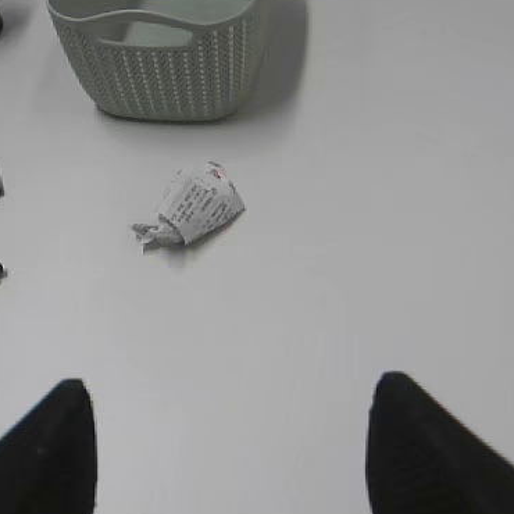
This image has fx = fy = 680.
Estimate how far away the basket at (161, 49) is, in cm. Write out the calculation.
Actual size ≈ 13.9 cm
Edge pixels: (64, 50), (263, 50)
Apparent size = 263 - 64 = 199 px
Distance from the camera = focal length · actual size / apparent size = 680 · 13.9 / 199 = 47.5 cm
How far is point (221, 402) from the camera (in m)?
0.369
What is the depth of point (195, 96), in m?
0.485
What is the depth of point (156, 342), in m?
0.394
